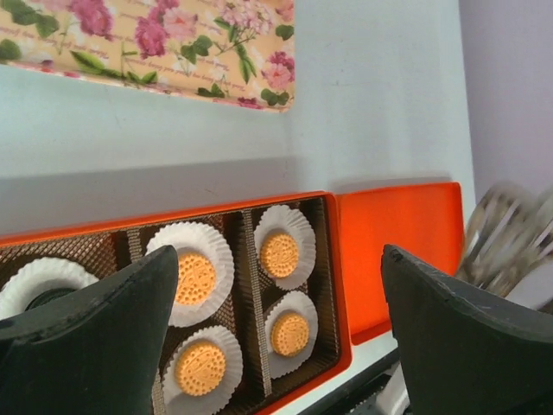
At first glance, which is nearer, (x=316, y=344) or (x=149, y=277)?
(x=149, y=277)

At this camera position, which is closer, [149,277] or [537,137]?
[149,277]

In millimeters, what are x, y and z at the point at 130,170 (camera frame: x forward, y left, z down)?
(326, 127, -32)

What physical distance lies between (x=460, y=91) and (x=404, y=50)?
0.186 meters

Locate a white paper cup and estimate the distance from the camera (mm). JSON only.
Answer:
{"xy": [219, 258], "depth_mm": 366}

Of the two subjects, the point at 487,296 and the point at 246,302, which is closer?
the point at 487,296

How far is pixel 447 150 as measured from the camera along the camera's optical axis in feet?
2.157

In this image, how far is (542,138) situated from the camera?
2.198ft

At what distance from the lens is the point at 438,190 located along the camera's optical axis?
0.631 metres

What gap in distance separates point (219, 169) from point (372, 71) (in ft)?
0.966

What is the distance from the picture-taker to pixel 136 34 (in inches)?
12.84

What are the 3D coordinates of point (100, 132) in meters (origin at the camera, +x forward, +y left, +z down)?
(0.311, 0.147, -0.062)

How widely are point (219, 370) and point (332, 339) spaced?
13.6 cm

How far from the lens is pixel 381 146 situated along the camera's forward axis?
542mm

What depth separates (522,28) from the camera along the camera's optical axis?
669 mm

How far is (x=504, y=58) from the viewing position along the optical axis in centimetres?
69.9

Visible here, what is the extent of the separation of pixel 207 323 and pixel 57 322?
30.6 centimetres

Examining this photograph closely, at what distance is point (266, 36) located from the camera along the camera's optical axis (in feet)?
1.353
